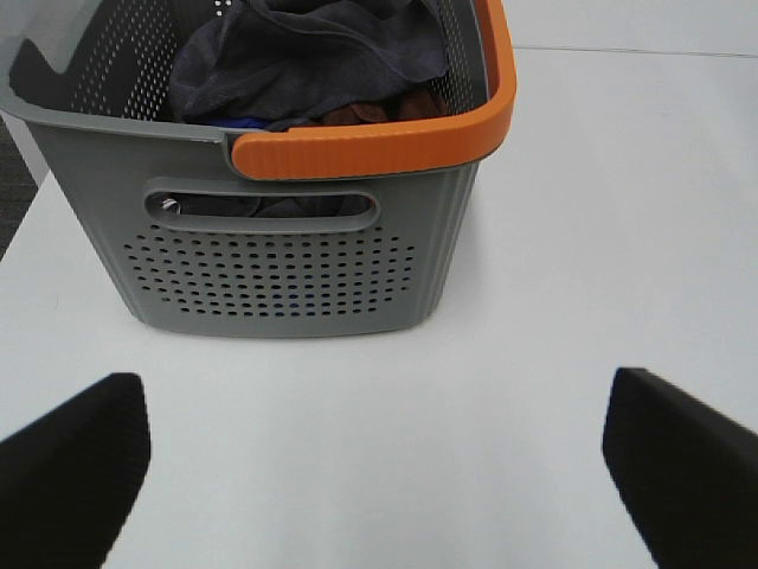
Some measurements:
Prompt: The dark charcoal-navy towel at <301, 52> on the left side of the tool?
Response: yes

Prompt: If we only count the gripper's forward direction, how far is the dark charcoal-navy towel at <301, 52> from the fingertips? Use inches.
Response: 13.6 in

